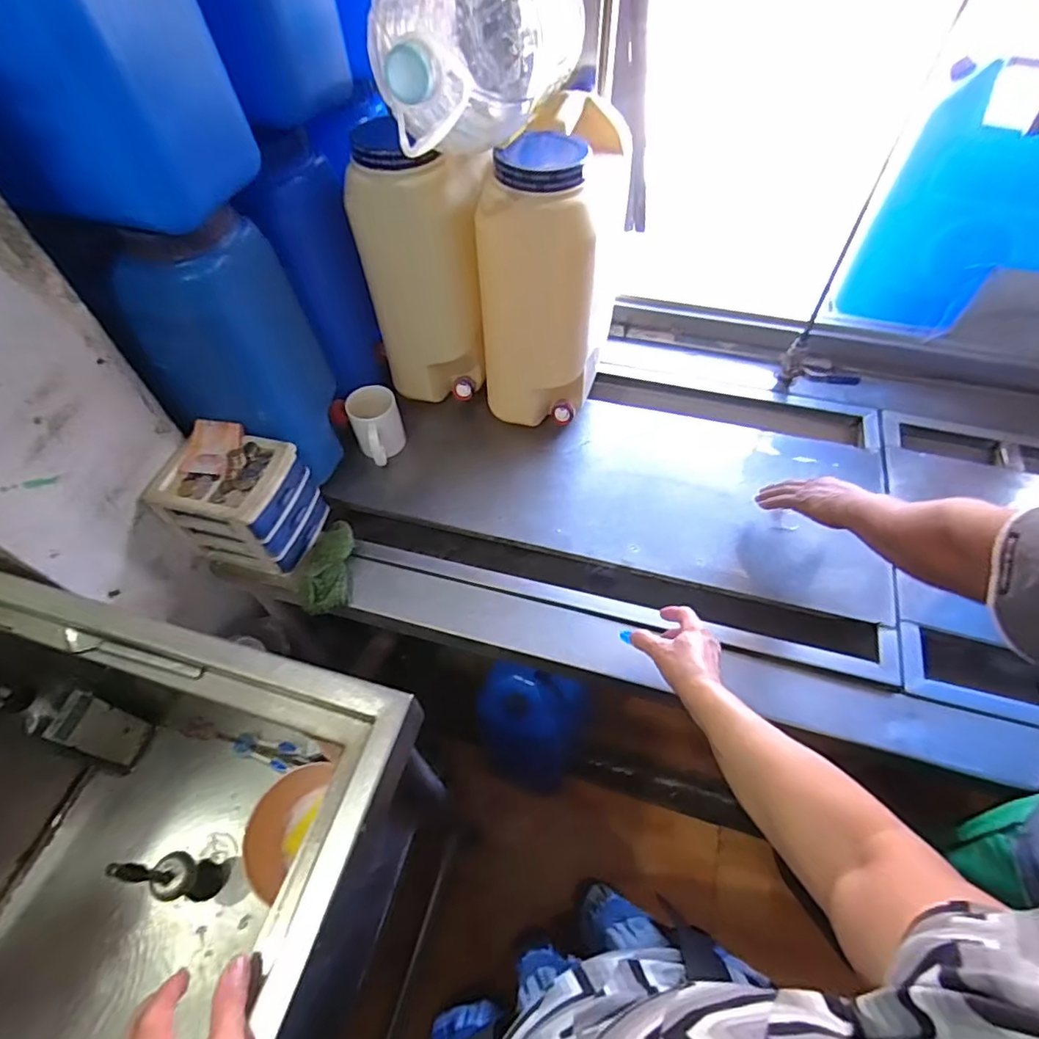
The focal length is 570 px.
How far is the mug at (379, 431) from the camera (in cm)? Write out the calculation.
Edges: (361, 387), (387, 464)
Real span ≈ 13.6 cm
Apparent span = sqrt((387 - 361)^2 + (464 - 387)^2) = 81 px
Depth = focal length * real span / apparent span = 570 * 13.6 / 81 = 95.7 cm
